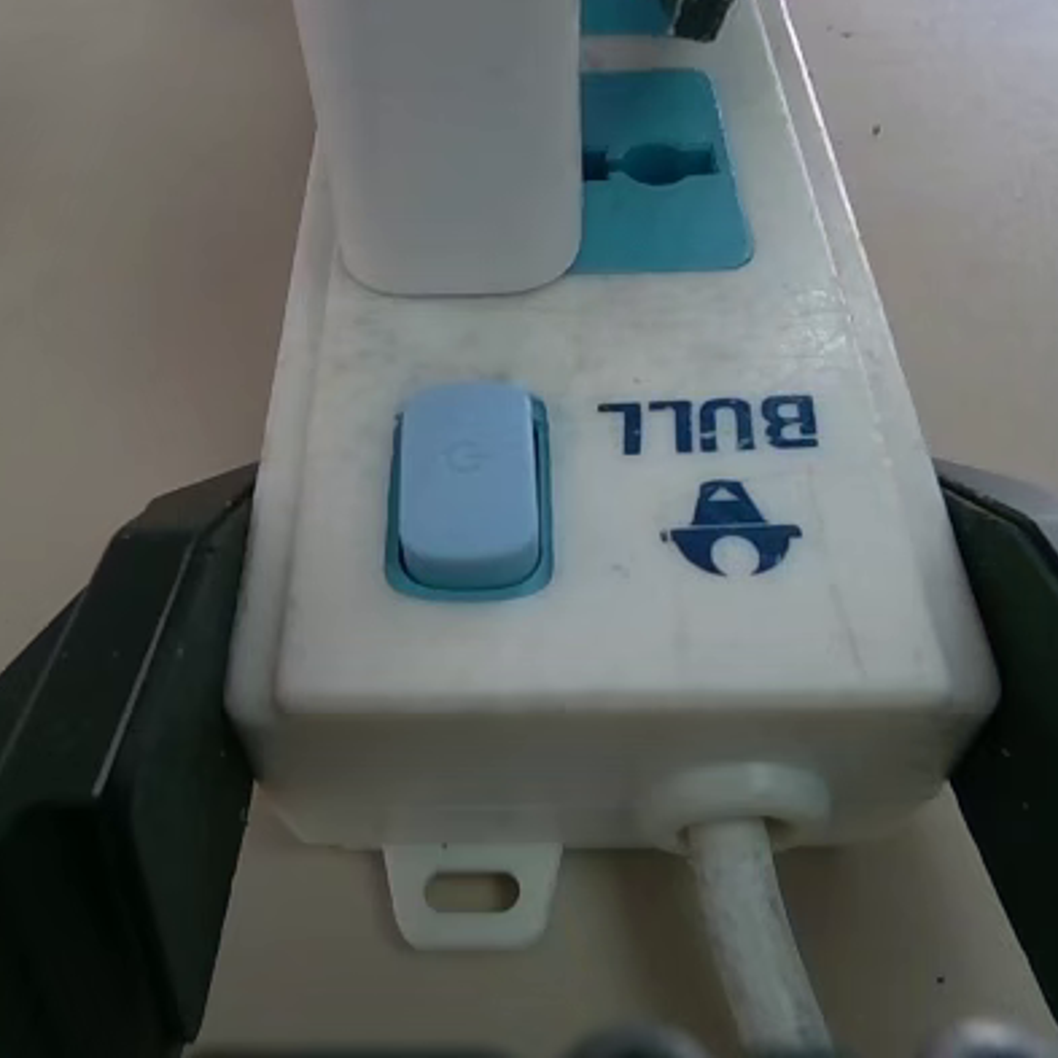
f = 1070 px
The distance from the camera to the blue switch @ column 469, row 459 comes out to 9cm.
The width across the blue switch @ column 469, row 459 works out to 1cm.
